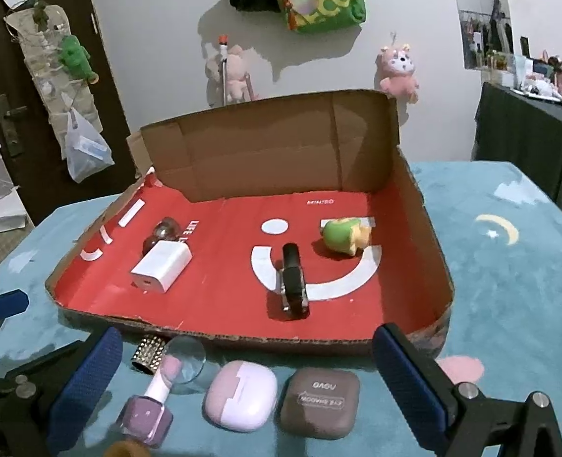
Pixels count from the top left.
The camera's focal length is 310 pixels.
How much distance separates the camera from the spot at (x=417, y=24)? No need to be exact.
99 cm
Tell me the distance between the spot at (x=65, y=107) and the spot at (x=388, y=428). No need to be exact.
144 cm
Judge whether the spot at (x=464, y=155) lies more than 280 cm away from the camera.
No
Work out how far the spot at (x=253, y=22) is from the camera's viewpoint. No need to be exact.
111 cm
